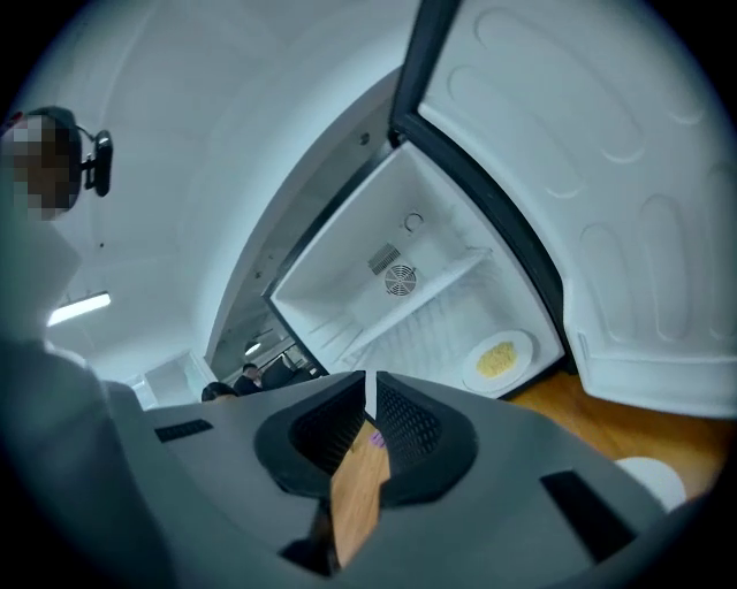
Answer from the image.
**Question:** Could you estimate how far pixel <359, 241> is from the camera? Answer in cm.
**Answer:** 39.4 centimeters, roughly.

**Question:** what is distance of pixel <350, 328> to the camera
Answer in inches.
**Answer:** 18.2 inches, roughly.

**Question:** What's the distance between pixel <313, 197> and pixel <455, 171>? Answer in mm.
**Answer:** ~2931 millimeters

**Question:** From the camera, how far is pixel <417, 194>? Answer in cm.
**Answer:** Pixel <417, 194> sits about 34.2 centimeters away.

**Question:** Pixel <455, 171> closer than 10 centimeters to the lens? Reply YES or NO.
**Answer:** NO.

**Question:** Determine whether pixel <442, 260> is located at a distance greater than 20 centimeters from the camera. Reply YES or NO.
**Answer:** YES.

